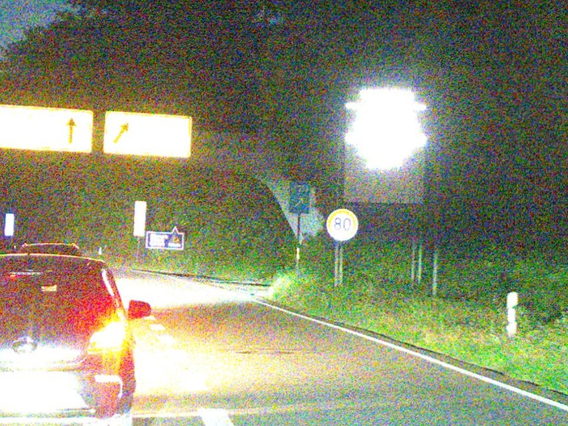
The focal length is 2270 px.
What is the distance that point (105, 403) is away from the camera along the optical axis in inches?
608

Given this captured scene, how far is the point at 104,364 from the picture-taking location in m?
15.5

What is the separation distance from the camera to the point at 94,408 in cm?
1540

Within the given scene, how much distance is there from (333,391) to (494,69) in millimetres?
14417

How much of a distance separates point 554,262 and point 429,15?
955 centimetres

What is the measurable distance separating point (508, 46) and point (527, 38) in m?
0.43

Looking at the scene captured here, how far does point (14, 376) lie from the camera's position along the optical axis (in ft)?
50.5

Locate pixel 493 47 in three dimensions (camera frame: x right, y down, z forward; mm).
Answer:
(3663, -2859, 39917)

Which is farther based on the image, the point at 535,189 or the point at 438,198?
the point at 438,198

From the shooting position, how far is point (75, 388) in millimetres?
15480

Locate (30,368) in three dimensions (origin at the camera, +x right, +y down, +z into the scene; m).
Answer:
(-1.73, 1.06, 15.41)

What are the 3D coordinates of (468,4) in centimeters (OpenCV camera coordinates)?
(361, -404, 4475)

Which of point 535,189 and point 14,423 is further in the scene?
point 535,189

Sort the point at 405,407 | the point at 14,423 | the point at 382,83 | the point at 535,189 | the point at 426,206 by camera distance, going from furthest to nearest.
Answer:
the point at 382,83
the point at 426,206
the point at 535,189
the point at 405,407
the point at 14,423

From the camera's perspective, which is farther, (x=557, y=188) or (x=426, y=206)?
(x=426, y=206)

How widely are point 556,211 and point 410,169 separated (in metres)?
12.6

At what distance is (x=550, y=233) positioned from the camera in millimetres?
43459

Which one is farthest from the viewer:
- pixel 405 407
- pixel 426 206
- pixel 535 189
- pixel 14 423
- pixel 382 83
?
pixel 382 83

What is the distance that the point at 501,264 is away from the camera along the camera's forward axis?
2004 inches

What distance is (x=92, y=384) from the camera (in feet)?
50.7

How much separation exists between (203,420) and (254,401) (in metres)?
2.71

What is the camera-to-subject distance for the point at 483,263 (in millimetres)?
52682

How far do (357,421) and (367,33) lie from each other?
40.0m
